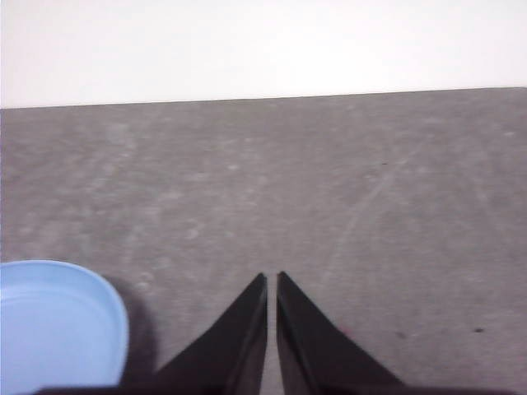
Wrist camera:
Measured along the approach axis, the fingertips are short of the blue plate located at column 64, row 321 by 110 mm.
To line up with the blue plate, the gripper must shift left.
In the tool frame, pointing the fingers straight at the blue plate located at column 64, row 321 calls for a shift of 146 mm left and 106 mm down.
